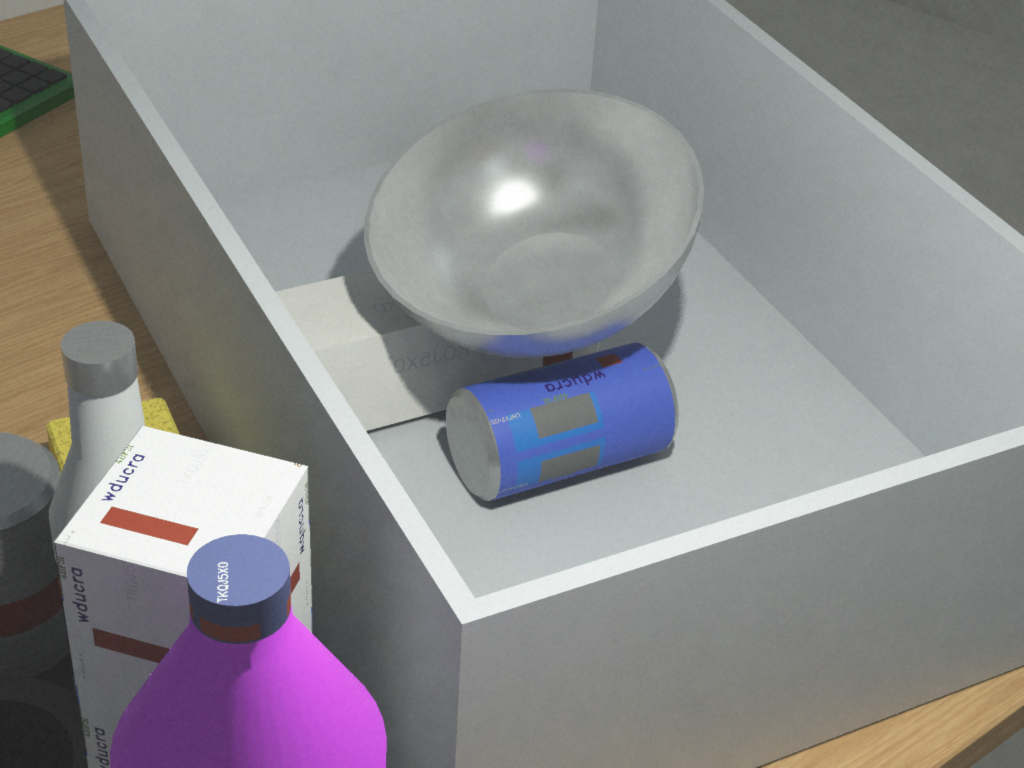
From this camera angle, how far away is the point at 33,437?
102.3 centimetres

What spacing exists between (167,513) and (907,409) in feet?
1.764

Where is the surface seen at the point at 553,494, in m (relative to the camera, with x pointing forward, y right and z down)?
(0.999, 0.024, 0.064)

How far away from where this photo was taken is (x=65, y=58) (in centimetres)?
139.0

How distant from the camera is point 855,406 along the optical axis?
1079 millimetres

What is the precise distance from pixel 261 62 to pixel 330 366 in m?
0.291

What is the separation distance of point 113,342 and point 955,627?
1.428 feet

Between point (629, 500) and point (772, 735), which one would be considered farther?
point (629, 500)

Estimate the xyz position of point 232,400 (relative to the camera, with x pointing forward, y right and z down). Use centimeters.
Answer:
(94.6, -15.3, 0.9)

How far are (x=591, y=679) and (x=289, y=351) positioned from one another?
0.697 feet

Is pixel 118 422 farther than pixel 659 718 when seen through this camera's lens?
No

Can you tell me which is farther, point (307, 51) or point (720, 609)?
point (307, 51)

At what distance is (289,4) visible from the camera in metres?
1.164

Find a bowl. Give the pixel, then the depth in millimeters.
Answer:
(536,221), 1049 millimeters

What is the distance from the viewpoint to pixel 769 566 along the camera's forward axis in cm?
75.7

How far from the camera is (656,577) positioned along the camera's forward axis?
0.725 metres

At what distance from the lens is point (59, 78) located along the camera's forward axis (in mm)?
1330

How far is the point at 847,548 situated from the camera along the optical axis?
776mm
